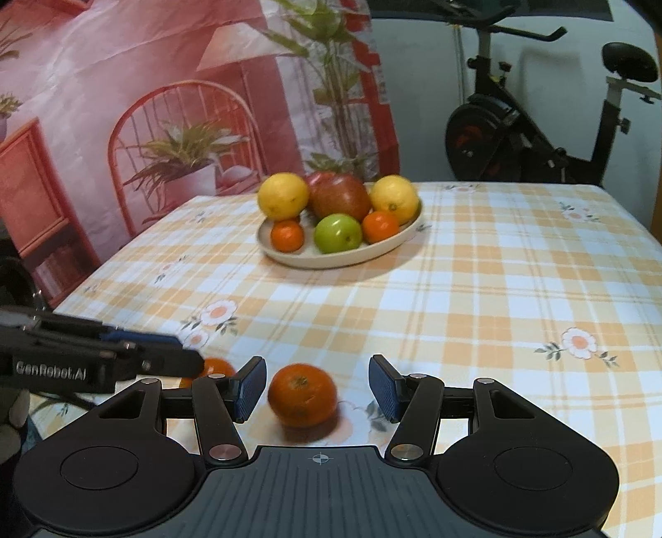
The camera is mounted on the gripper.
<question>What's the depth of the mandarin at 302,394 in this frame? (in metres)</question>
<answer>About 0.158 metres.</answer>
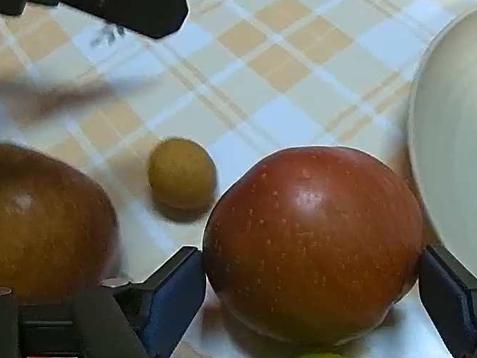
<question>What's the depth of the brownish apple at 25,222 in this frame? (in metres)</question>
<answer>About 0.143 metres.</answer>
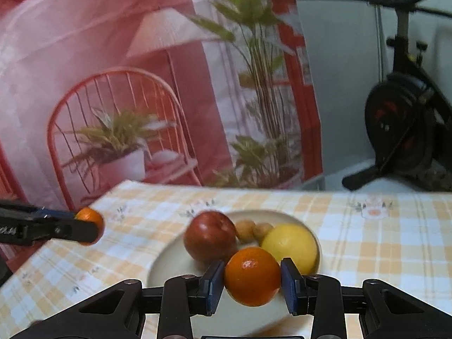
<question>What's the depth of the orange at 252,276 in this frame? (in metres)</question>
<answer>About 0.130 metres.</answer>
